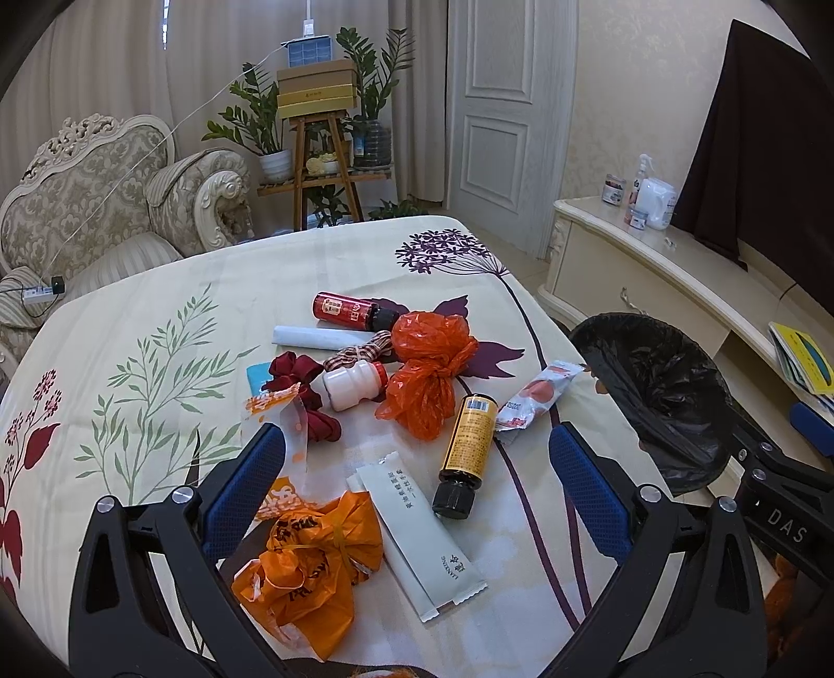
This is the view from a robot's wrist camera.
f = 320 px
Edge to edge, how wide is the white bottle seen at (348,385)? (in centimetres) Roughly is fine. Roughly 2 cm
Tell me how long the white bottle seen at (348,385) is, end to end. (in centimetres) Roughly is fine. Roughly 4 cm
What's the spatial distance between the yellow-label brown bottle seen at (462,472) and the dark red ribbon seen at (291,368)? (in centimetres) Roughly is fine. Roughly 12 cm
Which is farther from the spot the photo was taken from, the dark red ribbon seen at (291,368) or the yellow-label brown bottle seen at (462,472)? The dark red ribbon
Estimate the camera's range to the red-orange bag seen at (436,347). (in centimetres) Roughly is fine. Roughly 19 cm
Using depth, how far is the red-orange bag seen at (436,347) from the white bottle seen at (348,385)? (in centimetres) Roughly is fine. Roughly 6 cm
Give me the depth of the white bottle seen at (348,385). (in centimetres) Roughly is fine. Roughly 19 cm
